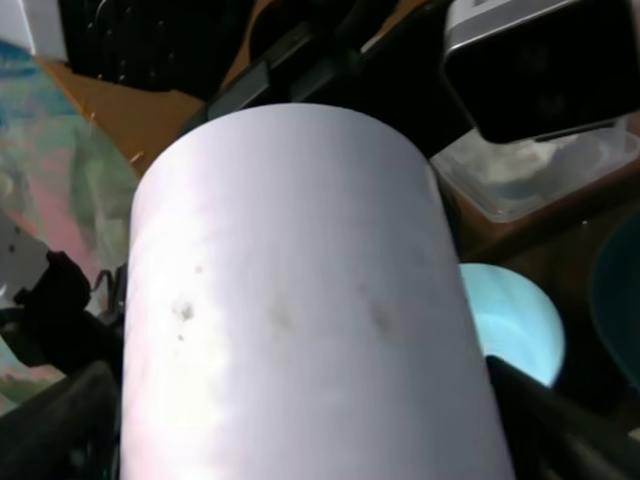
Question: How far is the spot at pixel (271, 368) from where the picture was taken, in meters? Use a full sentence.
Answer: Looking through the camera, the spot at pixel (271, 368) is about 0.062 meters away.

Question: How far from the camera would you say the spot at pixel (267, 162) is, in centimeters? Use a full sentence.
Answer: Along the camera's viewing axis, the spot at pixel (267, 162) is 7.8 centimeters out.

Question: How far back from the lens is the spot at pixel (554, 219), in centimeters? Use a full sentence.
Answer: The range from the camera to the spot at pixel (554, 219) is 37.0 centimeters.

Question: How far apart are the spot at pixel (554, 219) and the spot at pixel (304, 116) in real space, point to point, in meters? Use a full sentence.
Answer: Taking depth into account, the spot at pixel (554, 219) and the spot at pixel (304, 116) are 0.348 meters apart.

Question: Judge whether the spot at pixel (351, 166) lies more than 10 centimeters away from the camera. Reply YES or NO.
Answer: NO

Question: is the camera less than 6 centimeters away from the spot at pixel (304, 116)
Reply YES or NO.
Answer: NO

